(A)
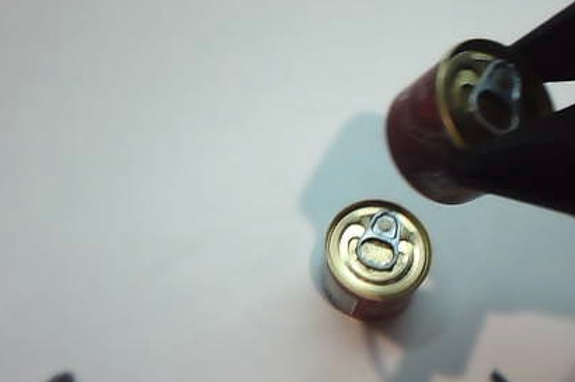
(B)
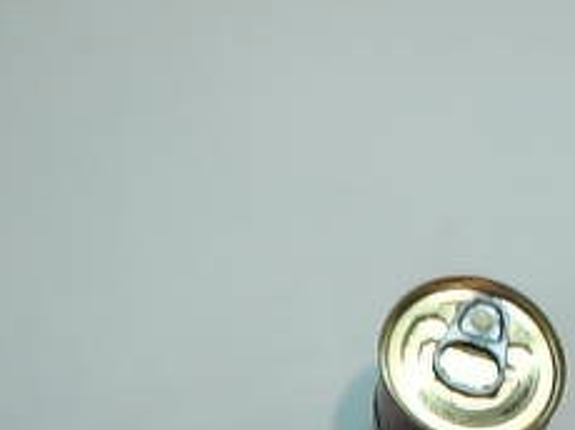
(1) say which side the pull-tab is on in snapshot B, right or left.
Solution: right
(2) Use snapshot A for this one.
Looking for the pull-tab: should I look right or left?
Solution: right
